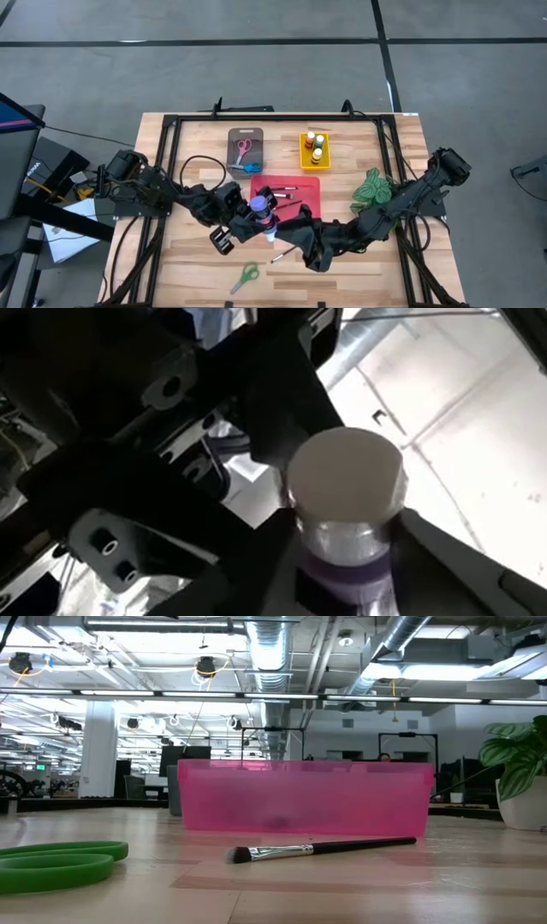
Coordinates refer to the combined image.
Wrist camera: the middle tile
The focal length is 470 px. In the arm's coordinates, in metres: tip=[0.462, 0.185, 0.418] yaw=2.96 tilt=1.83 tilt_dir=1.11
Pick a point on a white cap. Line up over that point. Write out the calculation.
White cap: at (346, 479)
Where the gripper would land: (345, 527)
Offset right in the picture: about 0.010 m
Offset up in the picture: about -0.002 m
Picture right, in the arm's axes = (cos(yaw), sin(yaw)) = (cos(2.96), sin(2.96)) = (-0.984, 0.181)
Picture up, in the arm's axes = (-sin(yaw), cos(yaw)) = (-0.181, -0.984)
Move = offset right * picture right + offset up * picture up = 0.010 * (-0.984, 0.181) + (-0.002) * (-0.181, -0.984) = (-0.009, 0.004) m
Target = tip + move = (0.462, 0.185) + (-0.009, 0.004) = (0.453, 0.189) m
Length of the move = sqrt((-0.009)^2 + 0.004^2) = 0.010 m
Lined up to begin with (within 0.02 m)? 0.010 < 0.02, so yes
